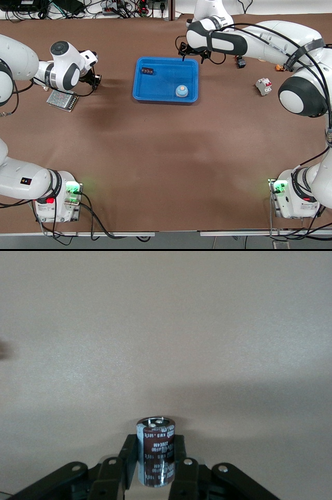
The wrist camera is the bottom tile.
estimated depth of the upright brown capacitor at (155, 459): 6 in
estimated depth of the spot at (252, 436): 7 in
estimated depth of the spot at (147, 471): 6 in
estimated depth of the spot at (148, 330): 7 in
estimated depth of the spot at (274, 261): 7 in
